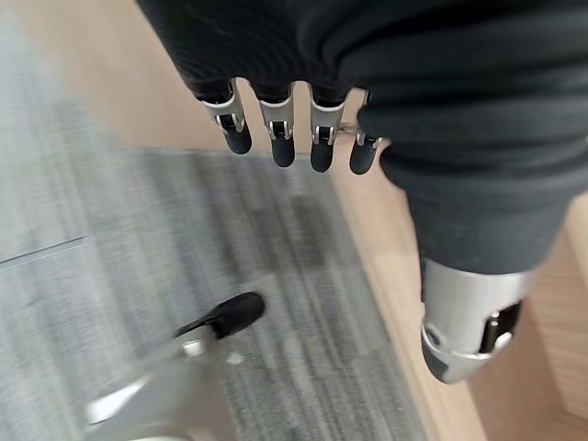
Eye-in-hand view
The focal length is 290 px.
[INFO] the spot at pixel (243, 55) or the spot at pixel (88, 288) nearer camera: The spot at pixel (243, 55)
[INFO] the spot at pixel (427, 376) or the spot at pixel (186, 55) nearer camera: The spot at pixel (186, 55)
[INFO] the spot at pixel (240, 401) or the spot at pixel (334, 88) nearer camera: The spot at pixel (334, 88)
